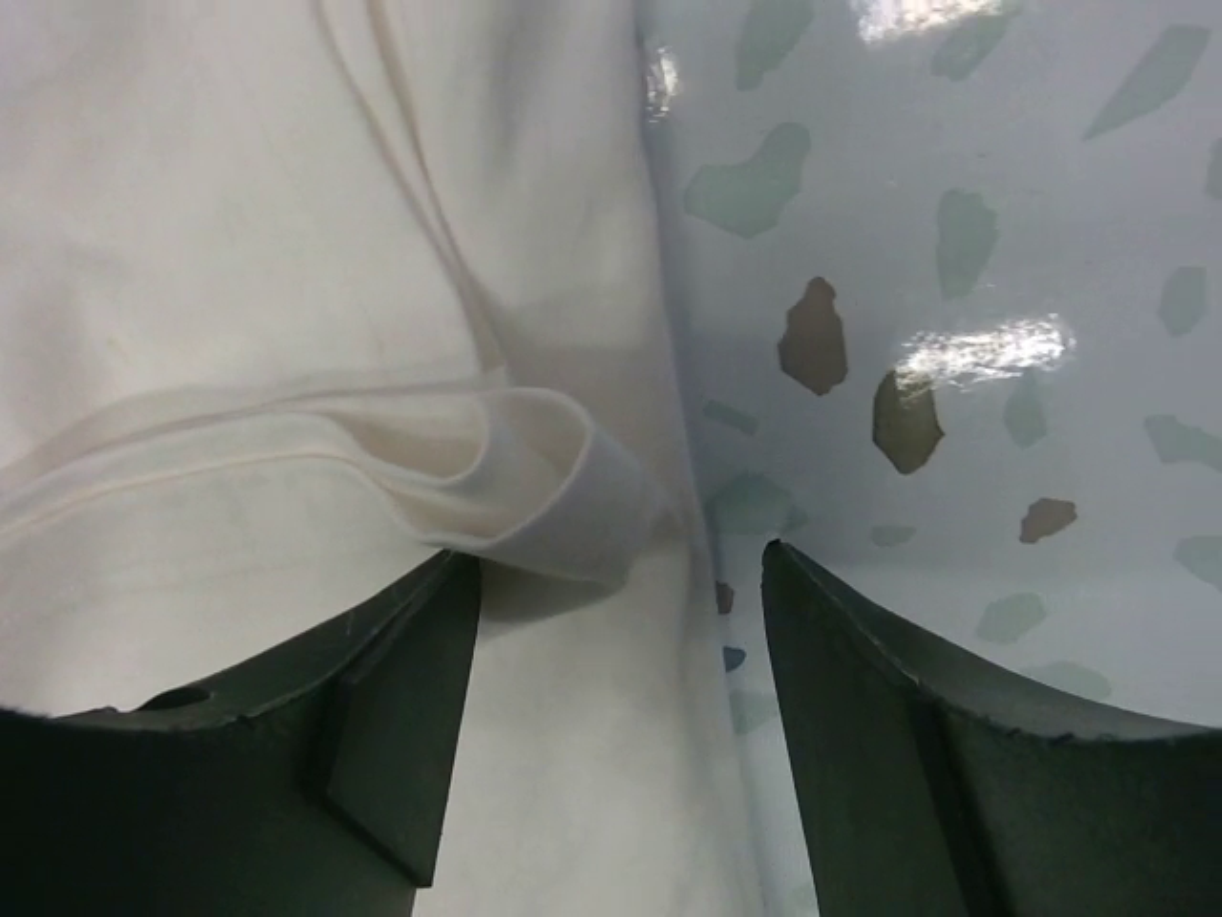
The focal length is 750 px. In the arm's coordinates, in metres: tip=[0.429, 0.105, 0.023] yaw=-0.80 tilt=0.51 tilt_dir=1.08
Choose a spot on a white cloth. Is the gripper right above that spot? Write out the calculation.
White cloth: at (333, 325)
Where the gripper would land: (619, 560)
Offset right in the picture ≈ -0.057 m
Offset up in the picture ≈ 0.044 m
Picture right, in the arm's axes = (cos(yaw), sin(yaw)) = (cos(-0.80), sin(-0.80)) = (0.697, -0.717)
Picture up, in the arm's axes = (-sin(yaw), cos(yaw)) = (0.717, 0.697)
Move = offset right × picture right + offset up × picture up = -0.057 × (0.697, -0.717) + 0.044 × (0.717, 0.697) = (-0.008, 0.072) m
Target = tip + move = (0.429, 0.105) + (-0.008, 0.072) = (0.421, 0.177) m
Length of the move = √((-0.008)² + 0.072²) = 0.072 m
Lined up (within 0.02 m)? 0.072 ≥ 0.02, so no
